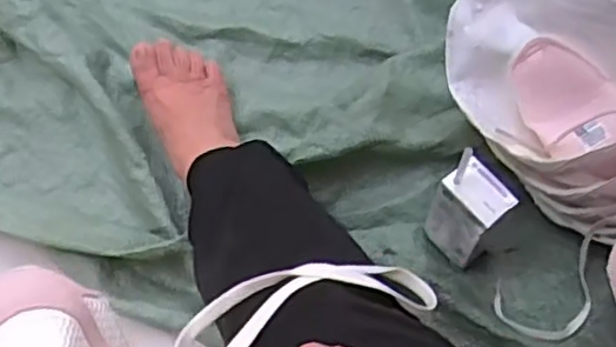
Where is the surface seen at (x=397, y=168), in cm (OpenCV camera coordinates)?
(8.9, -0.5, 73.6)

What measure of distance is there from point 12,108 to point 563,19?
1.775ft

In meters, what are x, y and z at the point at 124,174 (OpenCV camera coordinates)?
(-0.182, 0.001, 0.747)

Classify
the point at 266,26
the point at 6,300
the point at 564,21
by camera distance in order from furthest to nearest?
the point at 266,26, the point at 564,21, the point at 6,300

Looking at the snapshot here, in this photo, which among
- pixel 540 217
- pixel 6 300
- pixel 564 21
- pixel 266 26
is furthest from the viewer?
pixel 266 26

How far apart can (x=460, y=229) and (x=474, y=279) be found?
8.5cm

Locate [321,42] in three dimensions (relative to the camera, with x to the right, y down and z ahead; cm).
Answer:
(1.5, -14.2, 80.4)

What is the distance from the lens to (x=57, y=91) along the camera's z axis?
30.11 inches

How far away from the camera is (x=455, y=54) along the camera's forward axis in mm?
678

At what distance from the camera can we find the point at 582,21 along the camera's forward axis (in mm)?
651

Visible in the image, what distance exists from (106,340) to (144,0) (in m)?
0.519

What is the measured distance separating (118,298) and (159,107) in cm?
18.4

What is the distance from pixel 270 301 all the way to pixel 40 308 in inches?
4.42

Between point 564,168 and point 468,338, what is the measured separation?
180 millimetres

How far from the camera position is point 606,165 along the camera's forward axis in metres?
0.622

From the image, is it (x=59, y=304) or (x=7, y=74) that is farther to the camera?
(x=7, y=74)

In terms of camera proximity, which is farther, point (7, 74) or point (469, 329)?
point (7, 74)

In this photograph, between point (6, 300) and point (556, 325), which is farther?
point (556, 325)

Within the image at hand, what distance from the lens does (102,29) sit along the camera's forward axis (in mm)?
783

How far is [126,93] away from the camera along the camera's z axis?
78.1 centimetres

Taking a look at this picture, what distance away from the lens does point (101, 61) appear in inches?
30.71

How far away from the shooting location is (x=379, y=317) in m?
0.389

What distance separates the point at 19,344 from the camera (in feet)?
1.175
